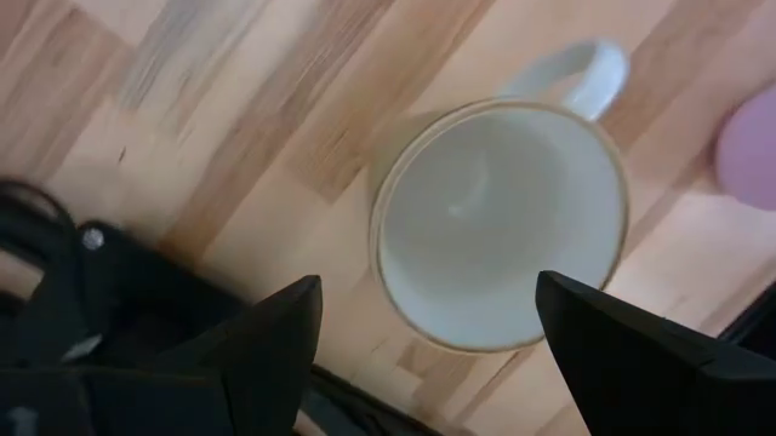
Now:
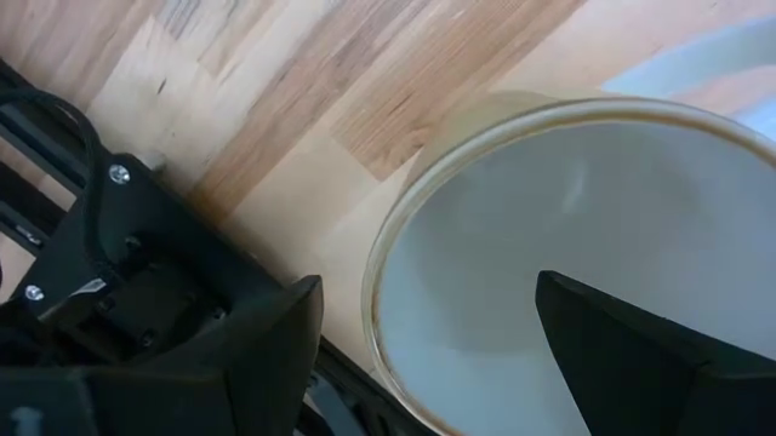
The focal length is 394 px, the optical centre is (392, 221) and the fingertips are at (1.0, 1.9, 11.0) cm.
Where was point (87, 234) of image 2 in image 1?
[77, 295]
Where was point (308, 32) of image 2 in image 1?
[254, 93]
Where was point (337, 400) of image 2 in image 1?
[330, 408]
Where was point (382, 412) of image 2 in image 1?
[371, 412]
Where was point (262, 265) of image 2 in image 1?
[239, 296]
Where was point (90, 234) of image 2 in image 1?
[79, 295]
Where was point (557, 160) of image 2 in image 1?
[464, 159]
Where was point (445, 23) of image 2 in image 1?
[364, 73]
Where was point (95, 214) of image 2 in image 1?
[81, 276]
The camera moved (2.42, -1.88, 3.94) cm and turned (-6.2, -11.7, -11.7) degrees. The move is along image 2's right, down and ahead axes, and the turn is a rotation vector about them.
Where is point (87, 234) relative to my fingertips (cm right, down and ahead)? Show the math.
Same point in image 1: (77, 295)
Lens distortion: small
With the camera's turn undone = (77, 295) rotated by (6.2, 11.7, 11.7) degrees = (190, 196)
Disparity in x = 190 - 87 = 103 px
Pixels from centre = 190 - 392 = -202 px
Depth = (focal length * move right - pixels from centre * move ahead) / disparity = (394 * 2.42 - (-202) * 3.94) / 103 = (953.48 - (-795.88)) / 103 = 1749.36 / 103 = 17.0 cm
Right of the camera ~ -13.3 cm
Down from the camera ~ 0.5 cm
Offset = (right, down, depth) - fingertips = (-13.3, 0.5, 17.0) - (1.0, 1.9, 11.0) = (-14.3, -1.4, 6.0) cm
If I closed now, would that point be between the fingertips? no
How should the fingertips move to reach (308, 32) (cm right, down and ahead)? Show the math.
Same point in image 1: (254, 93)
Lens distortion: small
With the camera's turn undone = (254, 93) rotated by (6.2, 11.7, 11.7) degrees = (368, 33)
Disparity in x = 368 - 308 = 60 px
Pixels from centre = 368 - 392 = -24 px
Depth = (focal length * move right - pixels from centre * move ahead) / disparity = (394 * 2.42 - (-24) * 3.94) / 60 = (953.48 - (-94.56)) / 60 = 1048.04 / 60 = 17.5 cm
Right of the camera = (x - centre x) * depth / focal length = (308 - 392) * 17.5 / 394 = -3.7 cm
Down from the camera = (y - centre y) * depth / focal length = (32 - 221) * 17.5 / 394 = -8.4 cm
Offset = (right, down, depth) - fingertips = (-3.7, -8.4, 17.5) - (1.0, 1.9, 11.0) = (-4.7, -10.3, 6.5) cm
If I closed now, would that point be between the fingertips? no
